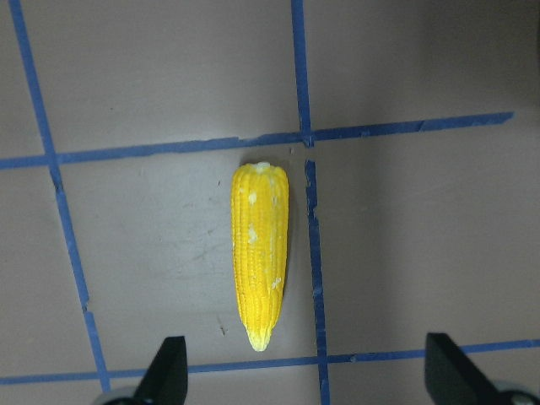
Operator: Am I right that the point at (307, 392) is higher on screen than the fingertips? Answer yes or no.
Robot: No.
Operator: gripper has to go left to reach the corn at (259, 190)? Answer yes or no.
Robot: Yes.
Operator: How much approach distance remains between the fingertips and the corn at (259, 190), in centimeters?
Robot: The corn at (259, 190): 16.4 centimeters.
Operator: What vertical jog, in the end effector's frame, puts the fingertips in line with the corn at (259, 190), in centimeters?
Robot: It's 5.1 centimeters up.
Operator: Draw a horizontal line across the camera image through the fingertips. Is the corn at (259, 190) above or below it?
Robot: In the camera image, the corn at (259, 190) is above the fingertips.
